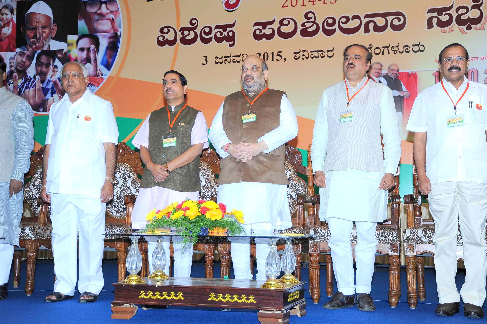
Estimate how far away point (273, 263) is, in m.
3.055
